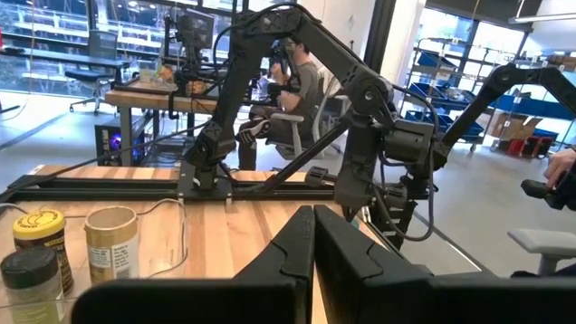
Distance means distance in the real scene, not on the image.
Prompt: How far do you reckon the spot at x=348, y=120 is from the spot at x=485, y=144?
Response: 222.1 inches

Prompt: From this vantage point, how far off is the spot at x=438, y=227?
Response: 95.2 inches

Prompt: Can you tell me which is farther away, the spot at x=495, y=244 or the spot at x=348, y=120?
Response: the spot at x=495, y=244

